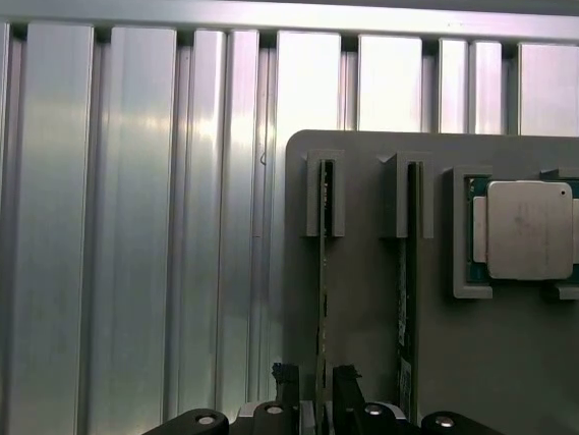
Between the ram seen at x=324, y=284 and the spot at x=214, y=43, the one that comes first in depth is the ram seen at x=324, y=284.
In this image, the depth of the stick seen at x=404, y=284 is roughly 174 mm.
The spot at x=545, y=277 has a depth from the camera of 169 mm.
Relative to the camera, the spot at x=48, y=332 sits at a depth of 182 mm.
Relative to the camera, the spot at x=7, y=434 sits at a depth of 179 mm.
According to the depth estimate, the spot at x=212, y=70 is 192 mm from the camera.
